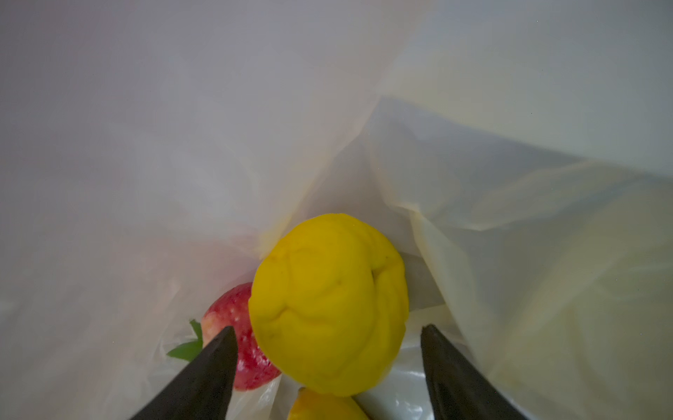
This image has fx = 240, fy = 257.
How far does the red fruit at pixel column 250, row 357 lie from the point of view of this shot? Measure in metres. about 0.118 metres
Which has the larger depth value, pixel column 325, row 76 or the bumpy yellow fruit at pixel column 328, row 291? pixel column 325, row 76
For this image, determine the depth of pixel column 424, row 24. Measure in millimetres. about 118 millimetres
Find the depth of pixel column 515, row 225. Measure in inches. about 3.8 inches
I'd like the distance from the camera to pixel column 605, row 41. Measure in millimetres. about 83 millimetres
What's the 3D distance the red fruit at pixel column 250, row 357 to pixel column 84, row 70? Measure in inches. about 13.7 inches
